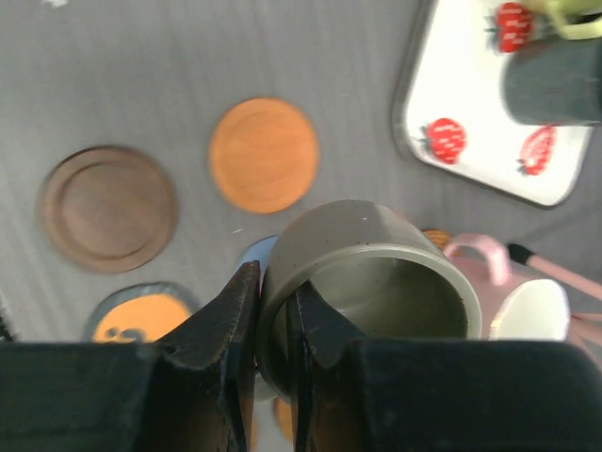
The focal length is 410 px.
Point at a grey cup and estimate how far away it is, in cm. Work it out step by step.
Location: (577, 81)
Endpoints: (573, 41), (591, 124)
Span in pixels = √((591 − 573)² + (124 − 41)²) = 85 px
Real span ≈ 7.2 cm
Depth = focal length × real span / span in pixels = 410 × 7.2 / 85 = 34.7 cm
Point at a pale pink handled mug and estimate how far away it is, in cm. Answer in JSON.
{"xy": [522, 298], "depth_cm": 32.5}
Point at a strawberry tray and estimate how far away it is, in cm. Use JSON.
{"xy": [458, 131], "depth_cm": 39.4}
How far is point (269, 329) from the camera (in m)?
0.116
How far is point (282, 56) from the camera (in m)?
0.315
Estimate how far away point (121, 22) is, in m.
0.268
